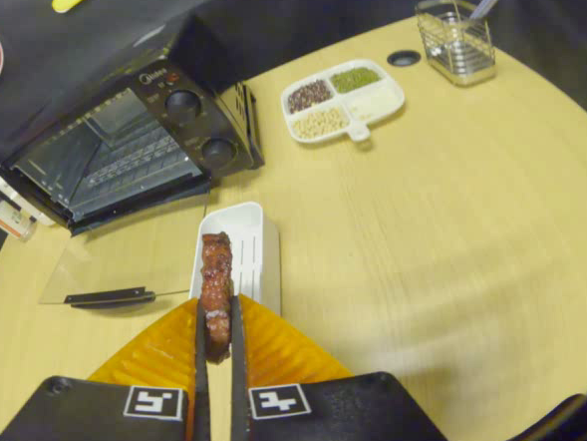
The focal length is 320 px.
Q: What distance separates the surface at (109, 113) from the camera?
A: Its depth is about 49.8 cm.
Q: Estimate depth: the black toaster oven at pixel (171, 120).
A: About 29.3 cm from the camera.
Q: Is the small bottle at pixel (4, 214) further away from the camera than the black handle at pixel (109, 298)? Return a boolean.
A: True
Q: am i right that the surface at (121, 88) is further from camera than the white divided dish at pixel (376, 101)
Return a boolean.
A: False
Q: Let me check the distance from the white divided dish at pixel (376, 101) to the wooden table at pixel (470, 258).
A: 26.1 cm
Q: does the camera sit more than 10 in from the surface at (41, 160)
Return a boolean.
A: True
